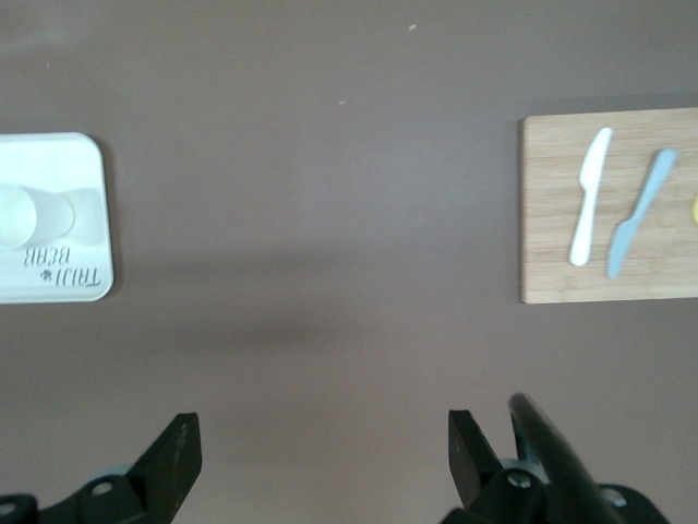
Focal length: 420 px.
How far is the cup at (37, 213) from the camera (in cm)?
56.5
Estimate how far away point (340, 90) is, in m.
0.54
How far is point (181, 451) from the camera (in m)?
0.13
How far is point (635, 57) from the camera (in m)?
0.52
